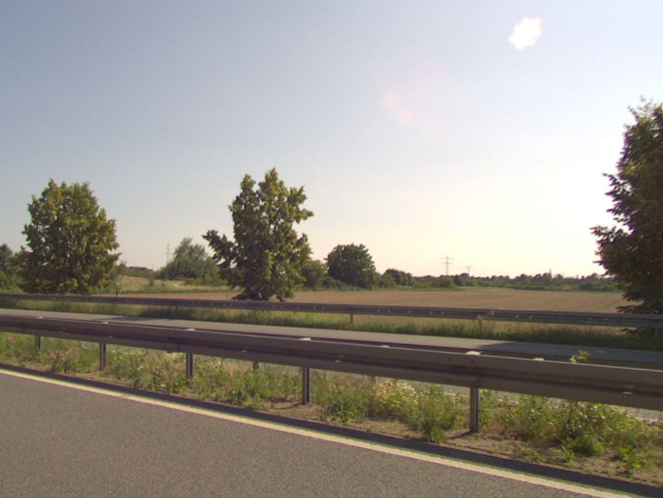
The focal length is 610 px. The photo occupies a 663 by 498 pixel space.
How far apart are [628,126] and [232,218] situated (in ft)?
46.9

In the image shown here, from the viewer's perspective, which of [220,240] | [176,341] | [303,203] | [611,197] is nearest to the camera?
[176,341]

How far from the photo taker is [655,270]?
58.5 ft

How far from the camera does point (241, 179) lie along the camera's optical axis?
26.8 meters

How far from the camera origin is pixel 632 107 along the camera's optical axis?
1913cm

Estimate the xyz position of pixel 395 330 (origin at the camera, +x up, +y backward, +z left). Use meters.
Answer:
(-2.29, -18.10, -1.75)

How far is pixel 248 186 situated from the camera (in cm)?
2685

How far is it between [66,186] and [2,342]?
26.2 metres

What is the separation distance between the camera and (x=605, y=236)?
19083 millimetres

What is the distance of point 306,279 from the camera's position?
26.5 meters

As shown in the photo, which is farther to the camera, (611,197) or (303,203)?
(303,203)

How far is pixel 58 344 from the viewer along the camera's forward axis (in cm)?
1095

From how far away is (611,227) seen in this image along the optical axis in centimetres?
1924

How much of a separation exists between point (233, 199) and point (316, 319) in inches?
342

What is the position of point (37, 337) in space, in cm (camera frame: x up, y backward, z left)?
(-157, -1045, 539)

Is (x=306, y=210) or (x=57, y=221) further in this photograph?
(x=57, y=221)

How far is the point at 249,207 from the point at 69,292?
47.3ft

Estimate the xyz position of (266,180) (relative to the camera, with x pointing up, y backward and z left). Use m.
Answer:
(2.94, -26.92, 2.96)

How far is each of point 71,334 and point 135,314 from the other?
15762 mm

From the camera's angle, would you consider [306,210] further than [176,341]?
Yes

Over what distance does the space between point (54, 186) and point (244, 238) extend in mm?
15255

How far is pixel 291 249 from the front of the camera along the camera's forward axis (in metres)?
26.5

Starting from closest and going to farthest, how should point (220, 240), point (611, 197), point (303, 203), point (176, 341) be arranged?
point (176, 341) → point (611, 197) → point (220, 240) → point (303, 203)
